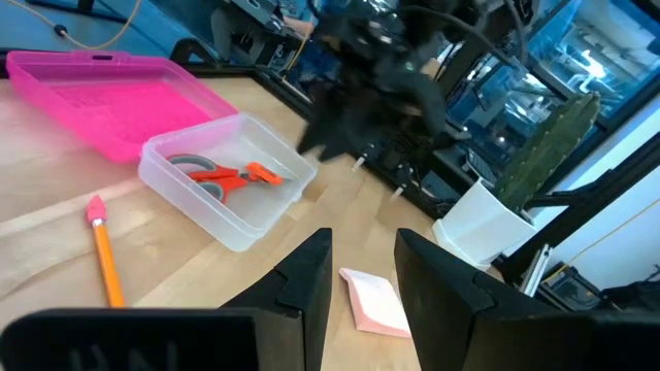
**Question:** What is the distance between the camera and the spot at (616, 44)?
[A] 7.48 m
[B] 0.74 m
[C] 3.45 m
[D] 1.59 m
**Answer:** C

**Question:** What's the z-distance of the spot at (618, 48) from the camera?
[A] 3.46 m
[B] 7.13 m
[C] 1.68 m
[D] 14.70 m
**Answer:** A

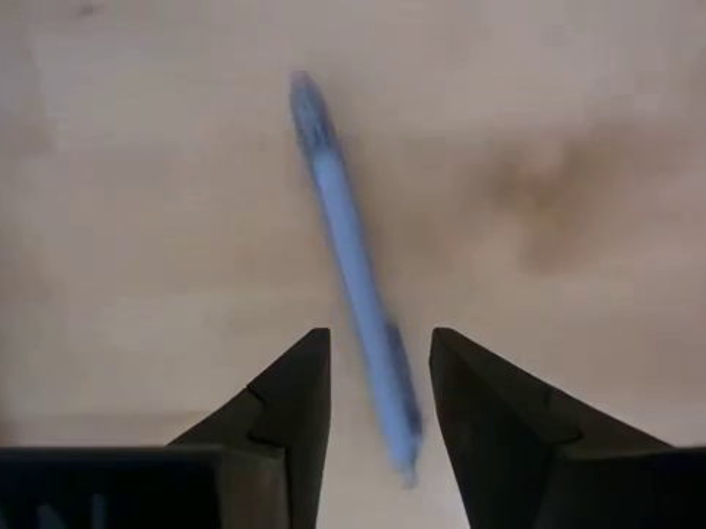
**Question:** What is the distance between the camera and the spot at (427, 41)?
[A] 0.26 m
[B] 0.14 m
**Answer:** B

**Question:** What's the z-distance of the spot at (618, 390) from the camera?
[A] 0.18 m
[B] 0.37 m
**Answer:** A

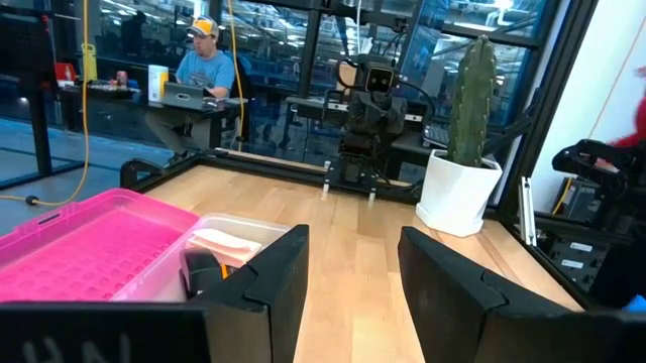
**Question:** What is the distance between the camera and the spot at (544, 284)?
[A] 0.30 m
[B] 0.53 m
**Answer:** B

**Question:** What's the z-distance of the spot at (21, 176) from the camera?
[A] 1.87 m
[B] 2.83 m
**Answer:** B

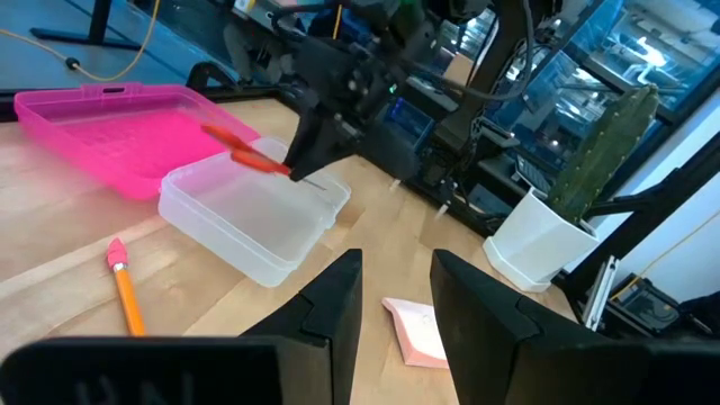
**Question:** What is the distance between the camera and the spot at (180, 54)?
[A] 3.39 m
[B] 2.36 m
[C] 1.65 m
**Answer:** A

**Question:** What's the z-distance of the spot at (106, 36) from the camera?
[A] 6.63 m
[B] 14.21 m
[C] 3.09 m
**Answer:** C

